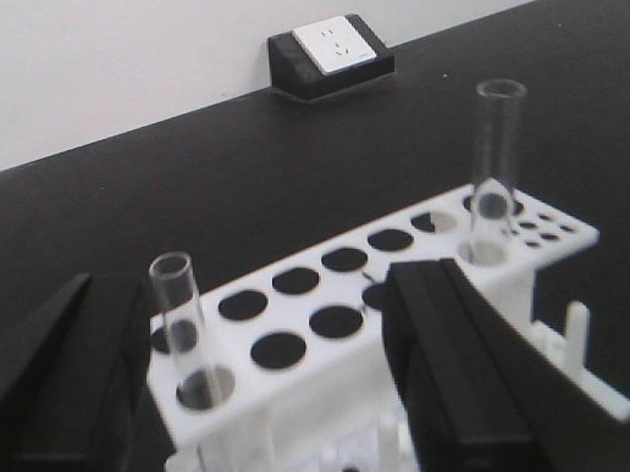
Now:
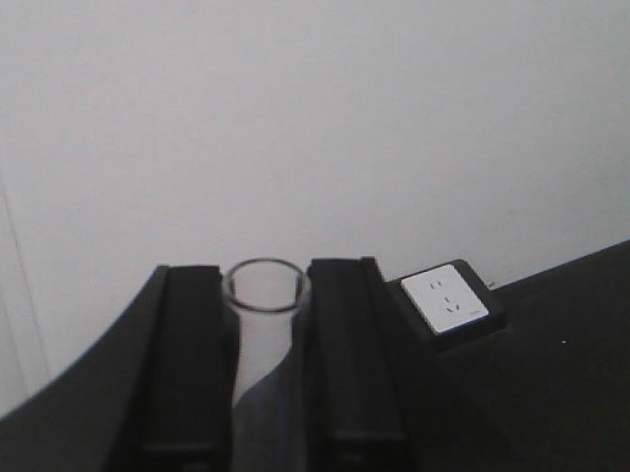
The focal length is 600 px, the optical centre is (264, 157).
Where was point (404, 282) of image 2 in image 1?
[296, 31]
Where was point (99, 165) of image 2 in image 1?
out of view
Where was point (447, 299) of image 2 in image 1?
[337, 44]
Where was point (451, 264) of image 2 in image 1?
[344, 16]
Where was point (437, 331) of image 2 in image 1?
[326, 70]
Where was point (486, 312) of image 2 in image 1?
[374, 55]
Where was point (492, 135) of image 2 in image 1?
out of view
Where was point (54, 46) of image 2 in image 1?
out of view
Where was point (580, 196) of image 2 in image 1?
out of view
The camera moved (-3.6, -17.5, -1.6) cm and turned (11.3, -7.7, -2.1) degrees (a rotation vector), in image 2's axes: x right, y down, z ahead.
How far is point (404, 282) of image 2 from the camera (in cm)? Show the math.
Same point in image 1: (296, 31)
Lens distortion: small
With the camera's turn undone = (296, 31) rotated by (-11.3, 7.7, 2.1) degrees = (379, 153)
Parallax in y = 153 - 282 = -129 px
Pixels from centre = 153 - 157 = -4 px
Depth = (focal length * move down - pixels from centre * move ahead) / parallax = (600 * (-17.5) - (-4) * (-1.6)) / (-129) = (-10500 - 6.4) / (-129) = -10506.4 / (-129) = 81.4 cm
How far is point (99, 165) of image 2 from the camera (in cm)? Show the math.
Same point in image 1: out of view, so can't triangulate
Depth ~ 65.4 cm
